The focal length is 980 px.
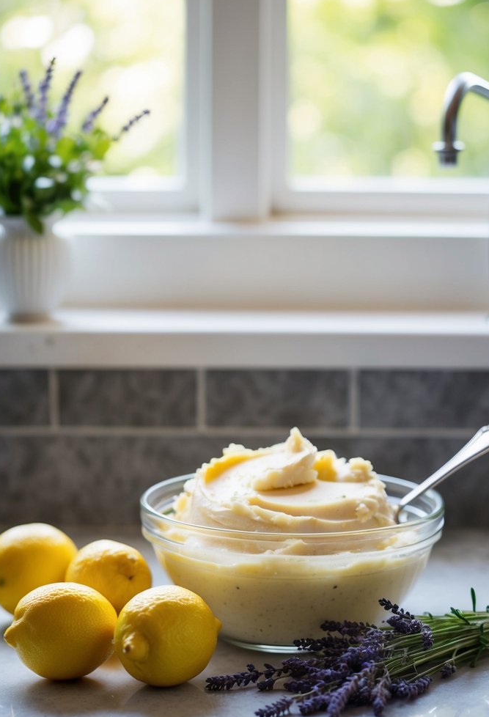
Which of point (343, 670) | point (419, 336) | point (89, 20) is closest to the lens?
point (343, 670)

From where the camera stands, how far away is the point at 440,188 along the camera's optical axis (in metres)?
1.69

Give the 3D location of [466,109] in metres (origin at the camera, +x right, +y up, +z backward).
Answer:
(0.38, 0.43, -1.70)

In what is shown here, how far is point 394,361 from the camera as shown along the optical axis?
1364 millimetres

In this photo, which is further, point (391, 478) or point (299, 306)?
point (299, 306)

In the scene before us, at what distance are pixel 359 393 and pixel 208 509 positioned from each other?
45 cm

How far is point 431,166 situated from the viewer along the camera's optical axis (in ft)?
5.62

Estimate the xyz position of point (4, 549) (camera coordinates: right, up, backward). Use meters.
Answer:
(-0.26, -0.21, -1.06)

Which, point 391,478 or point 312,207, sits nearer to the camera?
point 391,478

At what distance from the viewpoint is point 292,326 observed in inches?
55.4

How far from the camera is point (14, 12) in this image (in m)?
1.69

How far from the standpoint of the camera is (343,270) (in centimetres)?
155

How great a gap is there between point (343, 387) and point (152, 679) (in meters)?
0.61

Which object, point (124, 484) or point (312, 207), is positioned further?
point (312, 207)

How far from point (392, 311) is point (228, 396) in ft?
1.10

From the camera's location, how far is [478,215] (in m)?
1.67

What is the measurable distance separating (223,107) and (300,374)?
460 mm

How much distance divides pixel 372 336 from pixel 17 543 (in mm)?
563

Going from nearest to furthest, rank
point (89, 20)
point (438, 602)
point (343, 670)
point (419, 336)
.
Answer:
point (343, 670)
point (438, 602)
point (419, 336)
point (89, 20)

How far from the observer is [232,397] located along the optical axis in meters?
1.39

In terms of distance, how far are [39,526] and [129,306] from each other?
553 millimetres

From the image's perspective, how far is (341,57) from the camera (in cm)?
168

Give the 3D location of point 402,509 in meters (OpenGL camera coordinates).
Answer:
(0.19, -0.18, -1.14)
